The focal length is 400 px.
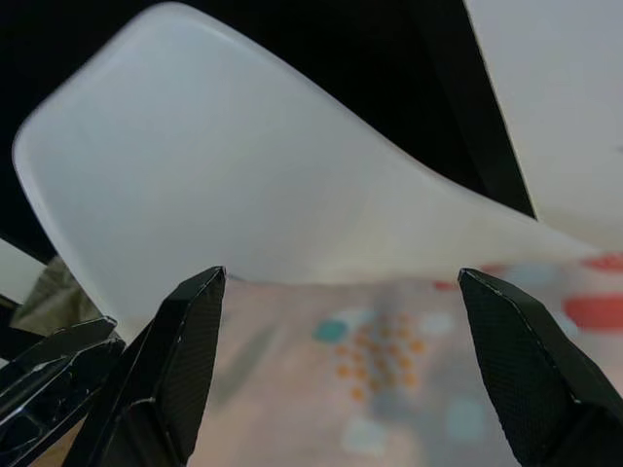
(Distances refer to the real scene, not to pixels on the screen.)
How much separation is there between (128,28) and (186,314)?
46.9 centimetres

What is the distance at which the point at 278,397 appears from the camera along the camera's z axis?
27.1 cm

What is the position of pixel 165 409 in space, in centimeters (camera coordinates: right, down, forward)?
(-2.6, 3.2, 7.0)

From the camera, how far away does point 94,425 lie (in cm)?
6.3

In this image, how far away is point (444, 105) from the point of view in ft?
1.332

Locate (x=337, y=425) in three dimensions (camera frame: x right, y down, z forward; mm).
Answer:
(15, 116, 230)

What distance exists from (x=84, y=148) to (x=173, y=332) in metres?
0.476

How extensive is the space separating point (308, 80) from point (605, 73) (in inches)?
11.34

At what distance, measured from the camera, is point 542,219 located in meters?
0.467

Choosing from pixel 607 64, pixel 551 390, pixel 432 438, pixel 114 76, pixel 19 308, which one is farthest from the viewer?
pixel 19 308

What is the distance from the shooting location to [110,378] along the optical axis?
2.79 inches

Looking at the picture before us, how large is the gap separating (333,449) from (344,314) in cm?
9.6

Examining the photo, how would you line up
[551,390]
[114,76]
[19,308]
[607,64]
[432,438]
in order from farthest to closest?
[19,308]
[114,76]
[607,64]
[432,438]
[551,390]

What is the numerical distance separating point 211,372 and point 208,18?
0.441 m

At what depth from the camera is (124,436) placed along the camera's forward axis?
6.4cm

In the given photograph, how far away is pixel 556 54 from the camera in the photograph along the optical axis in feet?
1.111

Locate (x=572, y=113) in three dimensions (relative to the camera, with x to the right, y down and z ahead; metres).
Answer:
(0.248, -0.109, 0.372)

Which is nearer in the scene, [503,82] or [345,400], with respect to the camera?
[345,400]

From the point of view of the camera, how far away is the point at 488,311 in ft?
0.322

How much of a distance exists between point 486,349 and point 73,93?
1.719 feet

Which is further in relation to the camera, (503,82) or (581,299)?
(503,82)

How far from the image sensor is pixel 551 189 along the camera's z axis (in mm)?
438

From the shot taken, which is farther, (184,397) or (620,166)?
(620,166)
